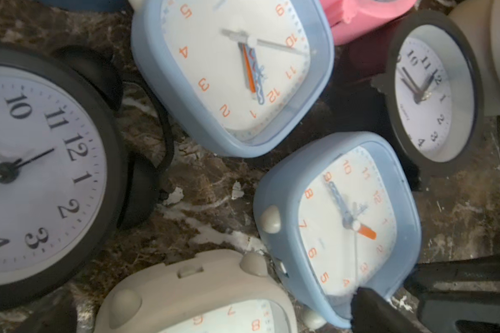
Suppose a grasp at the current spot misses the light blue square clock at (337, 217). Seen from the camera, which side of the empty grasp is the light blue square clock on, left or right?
right
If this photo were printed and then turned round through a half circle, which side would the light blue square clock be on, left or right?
left
